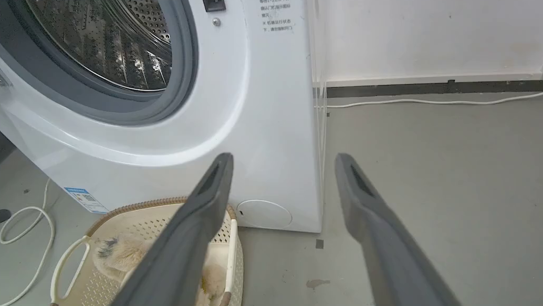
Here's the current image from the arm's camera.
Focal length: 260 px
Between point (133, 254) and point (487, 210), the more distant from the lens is point (487, 210).
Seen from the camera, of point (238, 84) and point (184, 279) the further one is point (238, 84).
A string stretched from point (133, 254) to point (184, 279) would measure 38.9 cm.
